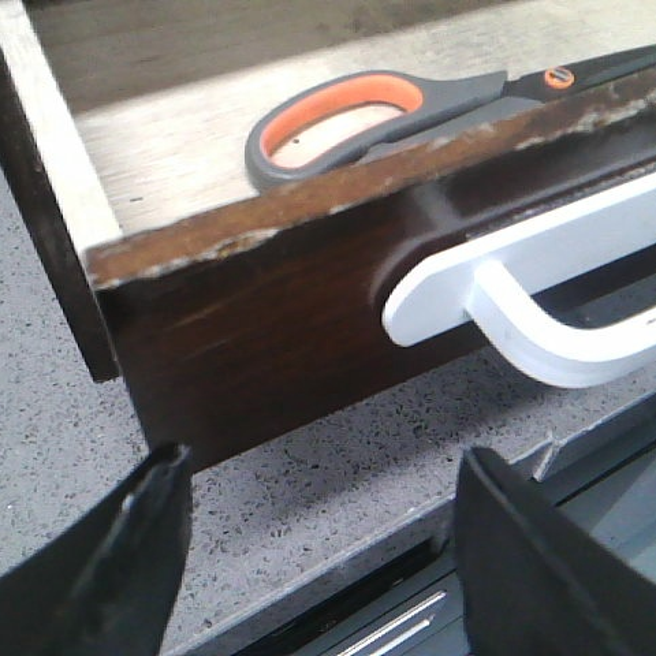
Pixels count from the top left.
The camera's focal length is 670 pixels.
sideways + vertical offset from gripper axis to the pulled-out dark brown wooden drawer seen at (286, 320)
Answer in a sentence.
To center the pulled-out dark brown wooden drawer seen at (286, 320) on the tool axis, the gripper moves 7 mm left and 21 mm up.
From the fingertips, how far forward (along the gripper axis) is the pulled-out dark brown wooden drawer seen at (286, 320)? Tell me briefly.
27 mm forward.
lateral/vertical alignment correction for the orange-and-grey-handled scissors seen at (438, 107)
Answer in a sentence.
Move the gripper 46 mm right and 50 mm up.
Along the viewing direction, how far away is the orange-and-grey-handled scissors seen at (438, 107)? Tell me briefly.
About 264 mm.
